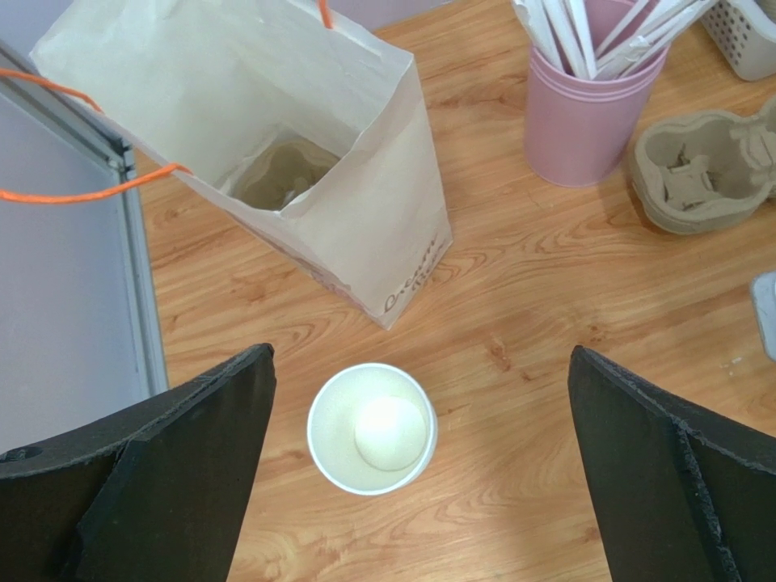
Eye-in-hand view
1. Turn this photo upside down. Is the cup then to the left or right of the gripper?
right
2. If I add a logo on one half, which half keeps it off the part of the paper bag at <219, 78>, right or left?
right
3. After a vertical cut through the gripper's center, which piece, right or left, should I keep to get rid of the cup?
right
